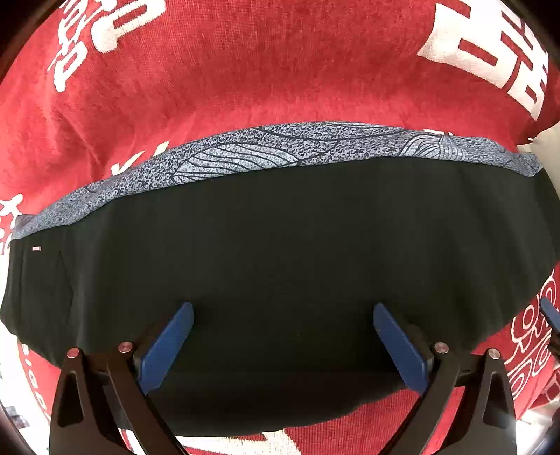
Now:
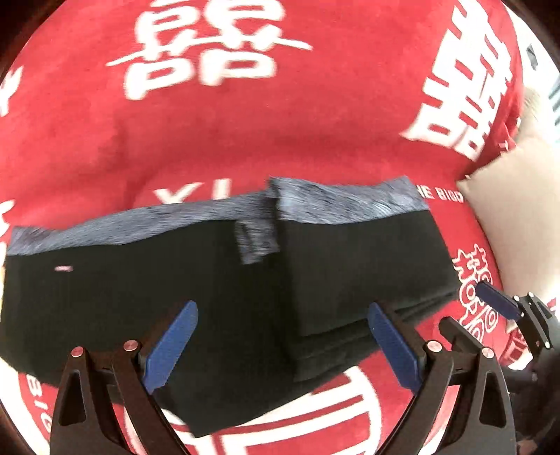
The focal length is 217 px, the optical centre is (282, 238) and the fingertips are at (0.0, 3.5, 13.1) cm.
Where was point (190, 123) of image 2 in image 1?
[105, 95]
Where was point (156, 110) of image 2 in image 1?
[77, 94]
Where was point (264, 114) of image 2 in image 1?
[169, 57]
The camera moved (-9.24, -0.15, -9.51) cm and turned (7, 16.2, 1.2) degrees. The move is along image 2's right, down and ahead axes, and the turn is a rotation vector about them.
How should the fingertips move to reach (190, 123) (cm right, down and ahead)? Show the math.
Same point in image 1: (105, 95)
Lens distortion: too large to triangulate
Estimated depth ~ 17.3 cm
Right of the camera ~ -8.8 cm
Down from the camera ~ -11.0 cm
Offset = (right, down, depth) - fingertips = (-8.8, -11.0, 17.3) - (0.0, 3.5, 13.1) = (-8.8, -14.5, 4.2) cm
Between the fingers? no
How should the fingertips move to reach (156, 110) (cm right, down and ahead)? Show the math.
Same point in image 1: (77, 94)
Lens distortion: too large to triangulate
Estimated depth ~ 14.5 cm
Right of the camera ~ -11.2 cm
Down from the camera ~ -11.5 cm
Offset = (right, down, depth) - fingertips = (-11.2, -11.5, 14.5) - (0.0, 3.5, 13.1) = (-11.2, -15.0, 1.4) cm
Between the fingers? no
